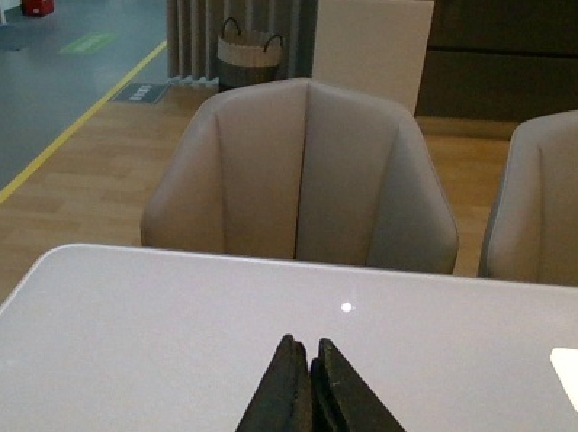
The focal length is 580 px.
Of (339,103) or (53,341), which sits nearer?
(53,341)

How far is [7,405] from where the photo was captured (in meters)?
0.529

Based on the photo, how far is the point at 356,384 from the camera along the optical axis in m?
0.085

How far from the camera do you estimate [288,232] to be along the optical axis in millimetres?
909

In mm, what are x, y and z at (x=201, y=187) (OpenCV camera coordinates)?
(-130, -41, 849)

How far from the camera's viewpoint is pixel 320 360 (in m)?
0.093

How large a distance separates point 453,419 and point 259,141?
479mm

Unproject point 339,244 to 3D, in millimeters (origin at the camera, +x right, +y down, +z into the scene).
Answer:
(76, 44, 899)

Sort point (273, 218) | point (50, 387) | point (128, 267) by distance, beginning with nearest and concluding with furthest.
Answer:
point (50, 387) < point (128, 267) < point (273, 218)

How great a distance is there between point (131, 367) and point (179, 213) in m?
0.296

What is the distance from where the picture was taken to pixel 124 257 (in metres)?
0.792

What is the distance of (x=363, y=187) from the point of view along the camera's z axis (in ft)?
2.849

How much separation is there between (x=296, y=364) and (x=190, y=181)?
0.768 meters

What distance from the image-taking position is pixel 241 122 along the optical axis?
85.6 cm

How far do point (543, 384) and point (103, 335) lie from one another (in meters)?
0.469

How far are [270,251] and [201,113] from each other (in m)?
0.238

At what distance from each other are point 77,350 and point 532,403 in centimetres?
46.8

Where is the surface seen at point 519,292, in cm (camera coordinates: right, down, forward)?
(29.6, 9.9, 76.3)

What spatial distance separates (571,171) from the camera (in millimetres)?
863

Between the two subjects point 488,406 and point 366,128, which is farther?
point 366,128

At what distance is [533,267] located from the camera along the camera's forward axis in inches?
33.84

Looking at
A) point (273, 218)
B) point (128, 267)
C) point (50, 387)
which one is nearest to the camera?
point (50, 387)
